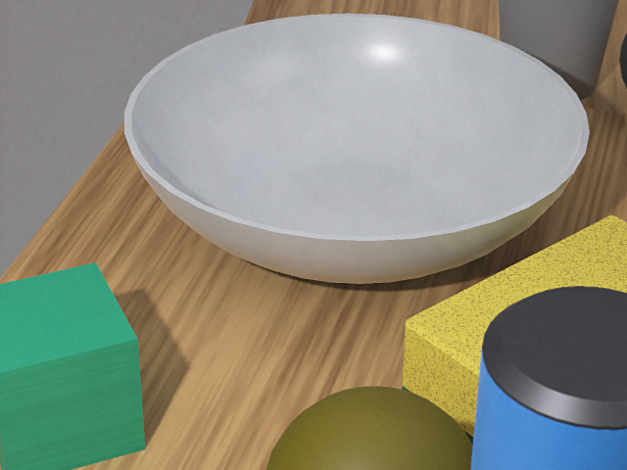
Estimate depth: the bowl at (356,143).
Options: 0.415 metres | 1.155 metres | 0.692 metres

0.692 metres

Tell me how far it is between the surface at (194,217) and the bowl at (356,143).
Options: 0.067 metres | 0.141 metres | 0.032 metres | 0.298 metres

0.141 metres

For this image, determine the depth of the surface at (405,440).
Options: 0.131 metres | 0.432 metres | 0.238 metres

0.432 metres

How far into the scene is the surface at (547,257), counting from the camera?
Options: 0.168 metres | 0.563 metres | 0.251 metres | 0.376 metres

0.563 metres

